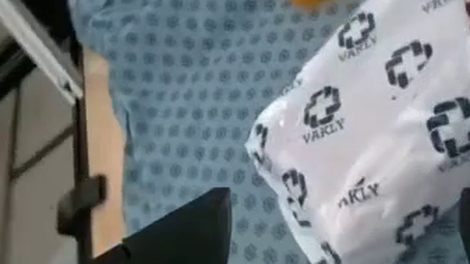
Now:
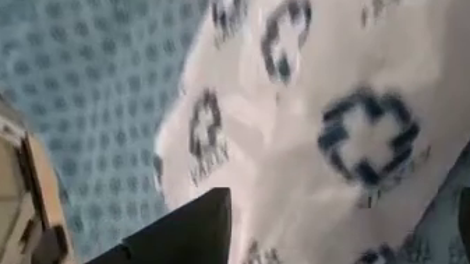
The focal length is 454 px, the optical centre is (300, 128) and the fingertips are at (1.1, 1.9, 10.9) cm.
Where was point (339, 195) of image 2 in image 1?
[430, 158]
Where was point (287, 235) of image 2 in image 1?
[389, 177]
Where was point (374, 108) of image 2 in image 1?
[467, 111]
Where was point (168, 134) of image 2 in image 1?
[276, 112]
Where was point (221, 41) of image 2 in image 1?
[346, 56]
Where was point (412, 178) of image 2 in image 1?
out of view
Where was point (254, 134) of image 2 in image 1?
[370, 116]
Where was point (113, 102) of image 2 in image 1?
[198, 86]
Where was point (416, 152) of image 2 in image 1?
out of view
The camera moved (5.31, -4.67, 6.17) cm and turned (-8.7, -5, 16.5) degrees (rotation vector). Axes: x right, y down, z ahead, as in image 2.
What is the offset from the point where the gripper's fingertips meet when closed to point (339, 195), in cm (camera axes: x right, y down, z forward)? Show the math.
Same point in image 1: (430, 158)
Lens distortion: small
With the camera's turn undone = (430, 158) rotated by (8.7, 5, -16.5) degrees = (468, 44)
Parallax in y = 44 - 195 = -151 px
Pixels from centre = 44 - 128 = -84 px
Depth = (focal length × move down - pixels from centre × move ahead) / parallax = (454 × (-4.67) - (-84) × 6.17) / (-151) = (-2120.18 - (-518.28)) / (-151) = -1601.9 / (-151) = 10.6 cm
Right of the camera = (x - centre x) × depth / focal length = (339 - 300) × 10.6 / 454 = 0.9 cm
Down from the camera = (y - centre y) × depth / focal length = (195 - 128) × 10.6 / 454 = 1.6 cm
From the fingertips = (right, down, depth) - fingertips = (0.9, 1.6, 10.6) - (1.1, 1.9, 10.9) = (-0.2, -0.3, -0.3) cm
Between the fingers? yes
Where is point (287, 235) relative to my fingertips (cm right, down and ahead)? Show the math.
Same point in image 1: (389, 177)
Lens distortion: small
With the camera's turn undone = (389, 177) rotated by (8.7, 5, -16.5) degrees = (431, 75)
Parallax in y = 75 - 235 = -160 px
Pixels from centre = 75 - 128 = -53 px
Depth = (focal length × move down - pixels from centre × move ahead) / parallax = (454 × (-4.67) - (-53) × 6.17) / (-160) = (-2120.18 - (-327.01)) / (-160) = -1793.17 / (-160) = 11.2 cm
Right of the camera = (x - centre x) × depth / focal length = (287 - 300) × 11.2 / 454 = -0.3 cm
Down from the camera = (y - centre y) × depth / focal length = (235 - 128) × 11.2 / 454 = 2.6 cm
From the fingertips = (right, down, depth) - fingertips = (-0.3, 2.6, 11.2) - (1.1, 1.9, 10.9) = (-1.4, 0.7, 0.3) cm
Between the fingers? yes
